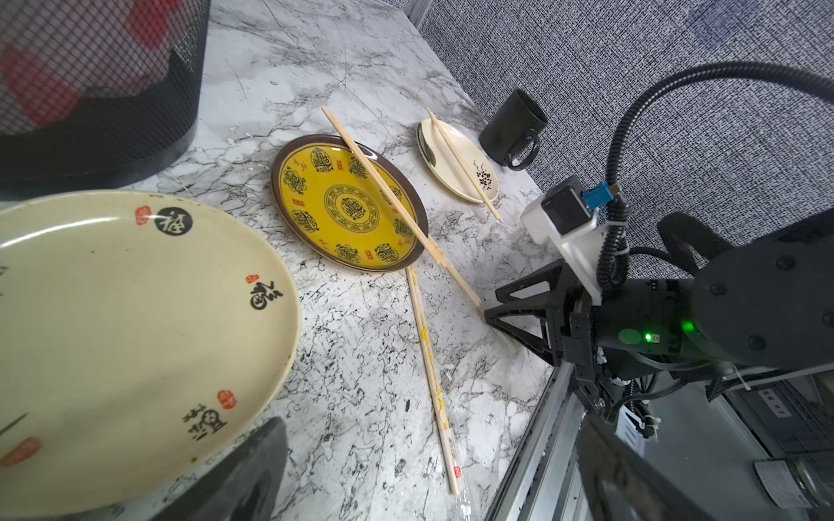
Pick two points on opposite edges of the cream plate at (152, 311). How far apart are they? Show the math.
True size ≈ 14.4 cm
Edge pixels: (150, 193), (150, 487)
Apparent size = 487 - 193 = 294 px
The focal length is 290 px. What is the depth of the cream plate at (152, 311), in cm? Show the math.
Distance = focal length * true size / apparent size = 290 * 14.4 / 294 = 14.2 cm
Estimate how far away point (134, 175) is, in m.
0.181
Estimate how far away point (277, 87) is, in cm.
30.4
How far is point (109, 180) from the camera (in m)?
0.171
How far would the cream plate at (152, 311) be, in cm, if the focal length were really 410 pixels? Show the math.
Distance = focal length * true size / apparent size = 410 * 14.4 / 294 = 20.1 cm
